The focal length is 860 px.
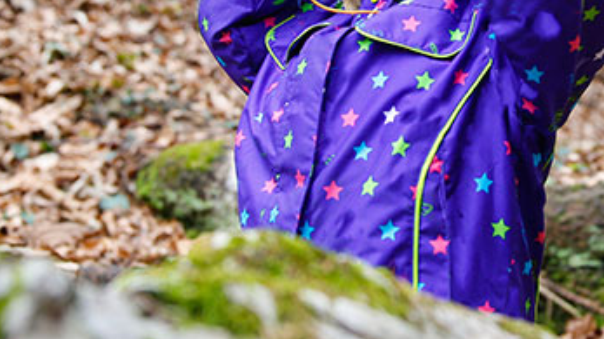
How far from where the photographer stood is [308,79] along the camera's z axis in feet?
7.44

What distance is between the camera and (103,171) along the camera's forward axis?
476cm

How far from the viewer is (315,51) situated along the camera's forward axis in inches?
90.6

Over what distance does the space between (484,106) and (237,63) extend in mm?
887

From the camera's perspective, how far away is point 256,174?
2.38 metres

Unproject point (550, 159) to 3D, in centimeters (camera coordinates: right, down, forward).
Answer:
(69, -3, 231)

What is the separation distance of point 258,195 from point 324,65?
388 millimetres

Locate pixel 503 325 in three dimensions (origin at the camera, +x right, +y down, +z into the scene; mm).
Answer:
(265, 206, 1128)

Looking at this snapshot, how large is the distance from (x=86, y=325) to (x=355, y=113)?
4.61ft

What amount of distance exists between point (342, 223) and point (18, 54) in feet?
12.5

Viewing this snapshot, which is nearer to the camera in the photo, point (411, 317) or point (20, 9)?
point (411, 317)

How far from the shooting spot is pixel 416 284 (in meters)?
2.02

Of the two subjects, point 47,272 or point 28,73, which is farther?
point 28,73

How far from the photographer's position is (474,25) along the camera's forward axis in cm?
209

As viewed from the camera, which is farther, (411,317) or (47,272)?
(411,317)

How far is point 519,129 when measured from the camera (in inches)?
83.1

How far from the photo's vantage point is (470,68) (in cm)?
208

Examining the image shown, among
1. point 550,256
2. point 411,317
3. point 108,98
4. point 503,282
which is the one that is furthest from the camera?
point 108,98

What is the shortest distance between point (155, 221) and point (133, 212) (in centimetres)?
12

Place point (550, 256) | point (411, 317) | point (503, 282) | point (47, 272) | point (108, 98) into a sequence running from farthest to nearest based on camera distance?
point (108, 98) → point (550, 256) → point (503, 282) → point (411, 317) → point (47, 272)

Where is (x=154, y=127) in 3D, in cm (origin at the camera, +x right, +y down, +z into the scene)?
(-83, -25, 514)

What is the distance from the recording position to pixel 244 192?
240 cm

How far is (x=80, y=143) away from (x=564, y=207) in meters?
2.64
